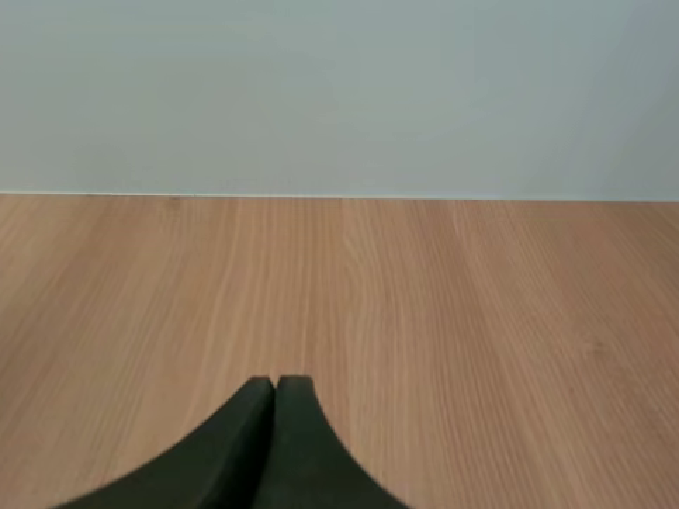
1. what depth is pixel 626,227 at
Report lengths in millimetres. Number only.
412
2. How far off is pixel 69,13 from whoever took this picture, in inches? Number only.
13.8
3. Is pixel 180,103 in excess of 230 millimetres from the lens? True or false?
True.
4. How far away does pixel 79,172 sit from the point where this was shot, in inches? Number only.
16.6
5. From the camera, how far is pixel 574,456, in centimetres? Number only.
25.2
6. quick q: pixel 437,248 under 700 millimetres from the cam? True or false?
True.
